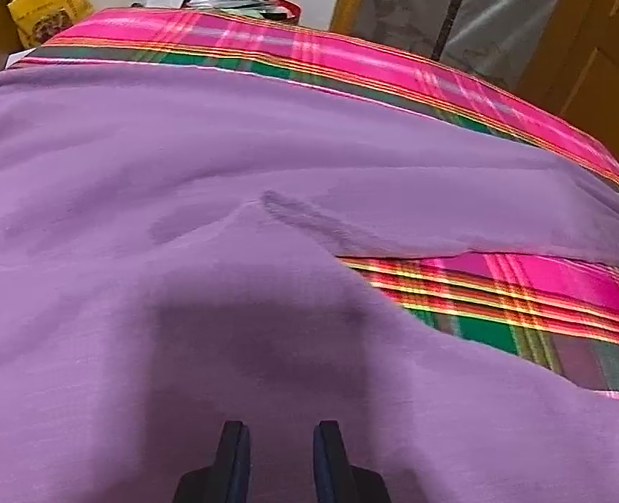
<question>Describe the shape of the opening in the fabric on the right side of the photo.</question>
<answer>It is a wedge that narrows to a point on the left and widens toward the right.</answer>
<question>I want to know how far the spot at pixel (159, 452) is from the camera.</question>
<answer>11.5 centimetres</answer>
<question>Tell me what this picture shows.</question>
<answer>A purple cloth is spread over a bright pink and green plaid fabric, with two dark gripper fingers at the bottom and some clutter in the background.</answer>
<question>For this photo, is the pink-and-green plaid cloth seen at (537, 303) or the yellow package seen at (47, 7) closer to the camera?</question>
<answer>the pink-and-green plaid cloth</answer>
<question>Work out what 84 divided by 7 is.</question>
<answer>84 divided by 7 is 12.</answer>
